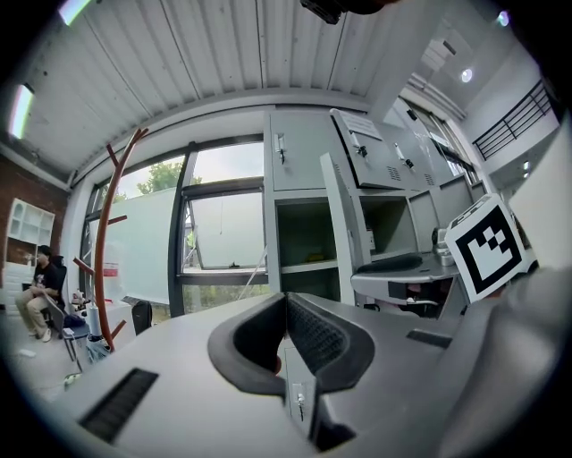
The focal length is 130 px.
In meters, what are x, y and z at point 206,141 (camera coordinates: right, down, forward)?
(-0.994, -1.085, 1.418)

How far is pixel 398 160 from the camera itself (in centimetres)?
49.5

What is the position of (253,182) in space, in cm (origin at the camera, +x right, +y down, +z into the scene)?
(-30.4, -43.2, 124.9)

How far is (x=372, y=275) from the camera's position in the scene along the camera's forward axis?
14.9 centimetres

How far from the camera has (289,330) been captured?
0.097m

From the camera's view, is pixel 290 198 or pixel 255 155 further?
pixel 255 155

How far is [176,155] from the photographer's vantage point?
54.37 inches

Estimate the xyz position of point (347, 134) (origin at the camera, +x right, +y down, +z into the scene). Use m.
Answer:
(0.257, -0.382, 0.468)

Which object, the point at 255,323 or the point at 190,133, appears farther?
the point at 190,133

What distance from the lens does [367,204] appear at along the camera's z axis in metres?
0.507

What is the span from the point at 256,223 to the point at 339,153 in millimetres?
982

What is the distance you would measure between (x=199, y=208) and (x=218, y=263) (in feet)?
2.002

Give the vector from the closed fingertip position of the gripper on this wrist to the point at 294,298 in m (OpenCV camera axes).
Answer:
(-0.001, 0.002, -0.013)

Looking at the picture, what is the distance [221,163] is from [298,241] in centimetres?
132.0

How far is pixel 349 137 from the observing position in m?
0.462

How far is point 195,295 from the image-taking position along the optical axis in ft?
3.658

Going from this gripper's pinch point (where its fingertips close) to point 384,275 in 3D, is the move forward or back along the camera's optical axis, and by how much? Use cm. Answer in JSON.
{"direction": "forward", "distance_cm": 2.5}

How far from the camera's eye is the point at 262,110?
115.7 cm

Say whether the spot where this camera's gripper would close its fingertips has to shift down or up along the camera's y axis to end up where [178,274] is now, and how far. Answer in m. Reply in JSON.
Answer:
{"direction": "down", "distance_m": 0.394}

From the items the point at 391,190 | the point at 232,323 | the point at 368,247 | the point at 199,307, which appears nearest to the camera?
the point at 232,323

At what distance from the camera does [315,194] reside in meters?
0.435

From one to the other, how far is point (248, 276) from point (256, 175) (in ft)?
3.270

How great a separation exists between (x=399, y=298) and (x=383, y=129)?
85.6 cm

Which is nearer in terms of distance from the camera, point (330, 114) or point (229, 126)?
point (330, 114)

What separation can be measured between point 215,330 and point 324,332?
5.8 centimetres

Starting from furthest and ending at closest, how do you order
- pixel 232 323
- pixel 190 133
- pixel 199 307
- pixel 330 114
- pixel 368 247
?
pixel 190 133
pixel 199 307
pixel 330 114
pixel 368 247
pixel 232 323

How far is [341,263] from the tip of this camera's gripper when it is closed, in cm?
11.8
